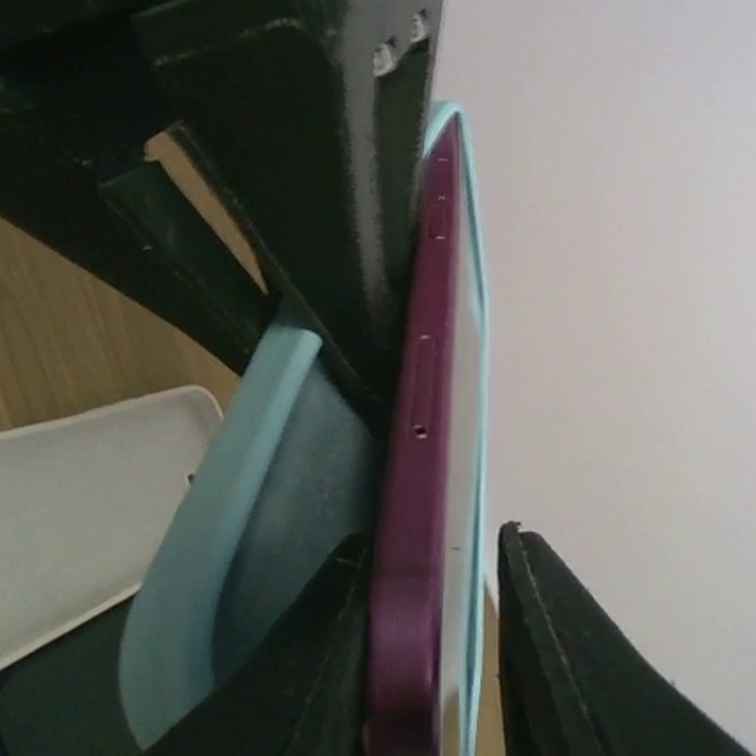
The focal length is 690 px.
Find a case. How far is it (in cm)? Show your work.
Location: (16, 534)
Endpoints: (30, 426), (93, 615)
Size in pixels = √((93 - 30)² + (615 - 426)²) = 199 px
True size ≈ 7.7 cm
Depth = focal length · true size / size in pixels = 690 · 7.7 / 199 = 26.7 cm
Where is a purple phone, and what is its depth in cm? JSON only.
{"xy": [424, 592], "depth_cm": 7.5}
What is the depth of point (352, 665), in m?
0.07
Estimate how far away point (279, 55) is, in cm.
6.6
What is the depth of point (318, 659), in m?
0.06
